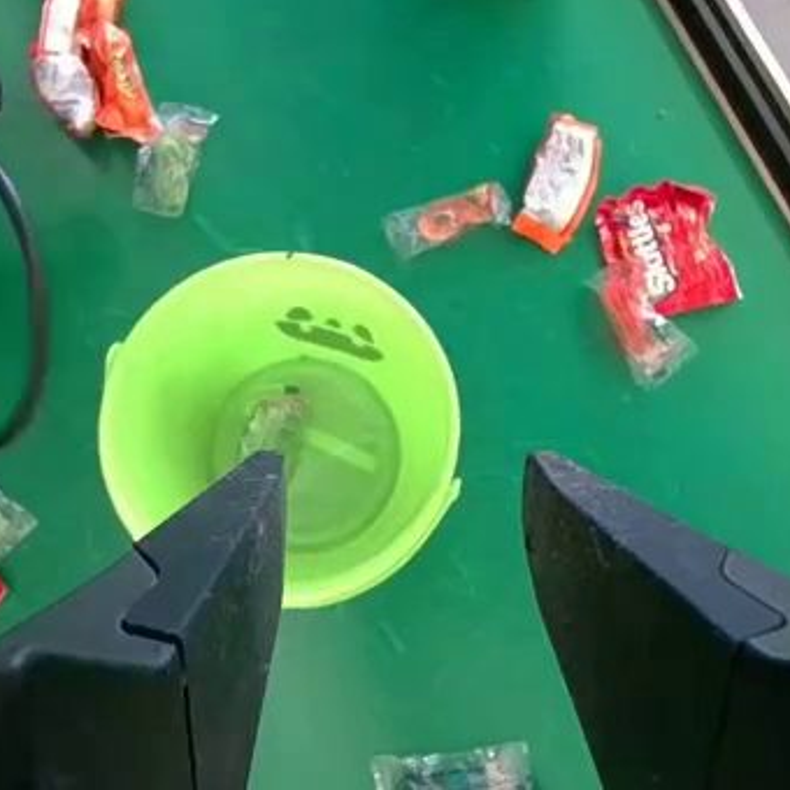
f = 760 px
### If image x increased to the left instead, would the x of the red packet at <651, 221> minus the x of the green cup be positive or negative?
negative

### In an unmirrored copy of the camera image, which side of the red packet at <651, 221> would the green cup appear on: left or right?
left

